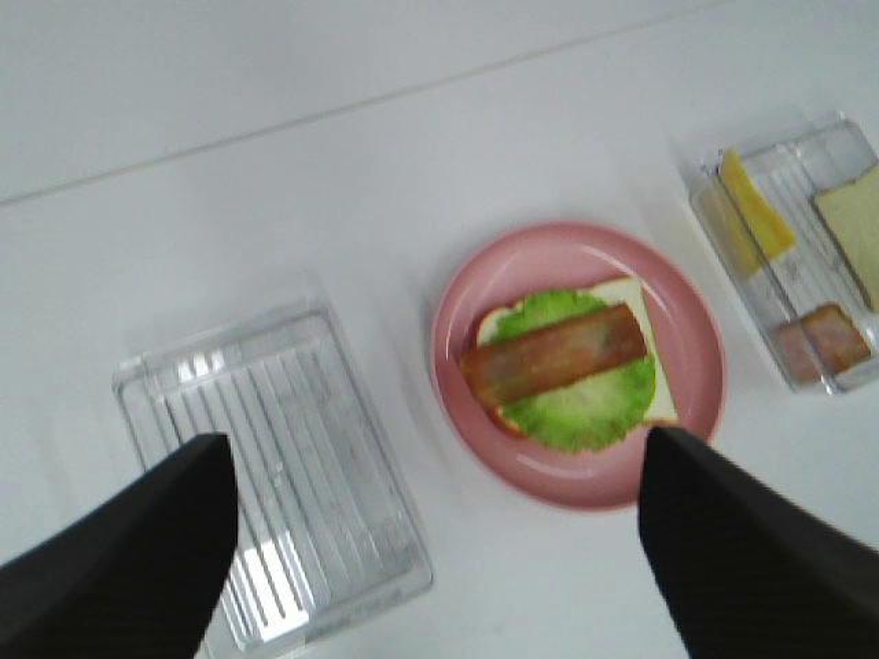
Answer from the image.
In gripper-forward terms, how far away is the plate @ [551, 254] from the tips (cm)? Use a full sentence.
The along-axis distance from the fingertips to the plate @ [551, 254] works out to 38.0 cm.
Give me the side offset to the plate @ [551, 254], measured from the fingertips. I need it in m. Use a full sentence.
The off-center distance of the plate @ [551, 254] from the gripper centerline is 0.090 m to the right.
